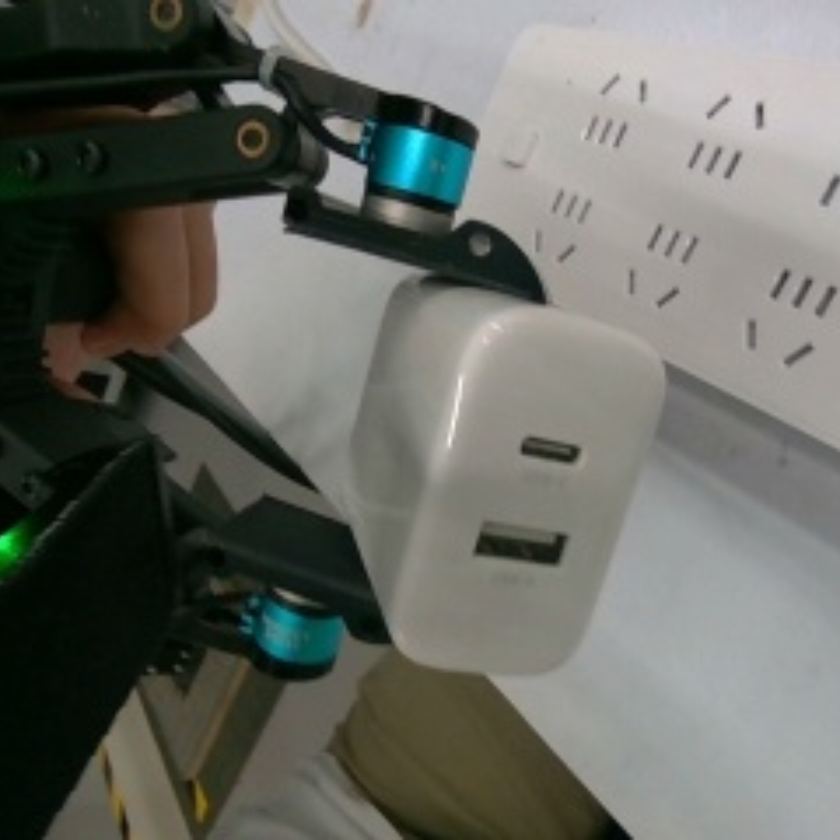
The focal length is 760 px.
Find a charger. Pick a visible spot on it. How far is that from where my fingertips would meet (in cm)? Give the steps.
Where the fingertips would meet: at (496, 463), depth ≈ 11.2 cm
Charger: at (502, 474), depth ≈ 7.4 cm
Ahead = object depth - fingertip depth = 7.4 - 11.2 = -3.8 cm
Right of the fingertips ≈ -0.2 cm
Down from the fingertips ≈ -0.1 cm
Total distance = sqrt(ahead^2 + right^2 + down^2) = sqrt((-3.8)^2 + (-0.2)^2 + (-0.1)^2) = 3.8 cm
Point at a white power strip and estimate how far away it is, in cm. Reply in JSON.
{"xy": [813, 225], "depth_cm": 18.9}
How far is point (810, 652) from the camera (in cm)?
20.0
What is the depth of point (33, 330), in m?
0.127
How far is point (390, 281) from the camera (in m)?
0.355
